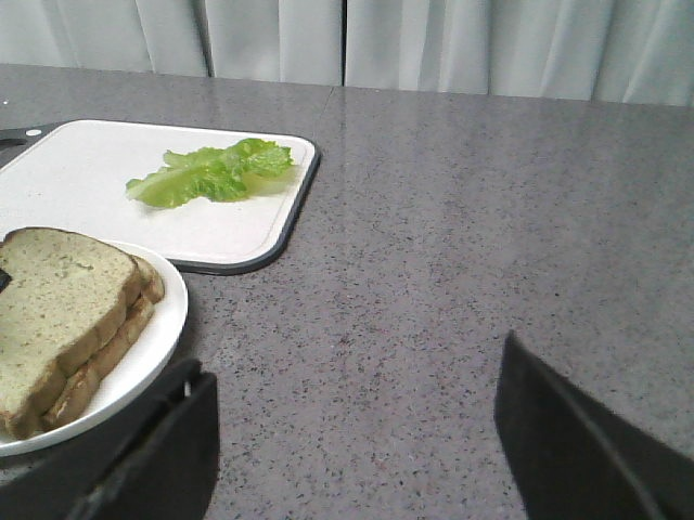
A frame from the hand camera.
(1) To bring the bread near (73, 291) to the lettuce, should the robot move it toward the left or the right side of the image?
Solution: Right
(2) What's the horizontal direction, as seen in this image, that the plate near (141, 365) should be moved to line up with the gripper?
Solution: Right
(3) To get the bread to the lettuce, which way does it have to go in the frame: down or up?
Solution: Up
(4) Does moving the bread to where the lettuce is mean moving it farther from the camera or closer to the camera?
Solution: Farther
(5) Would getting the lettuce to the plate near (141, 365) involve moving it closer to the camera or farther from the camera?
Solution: Closer
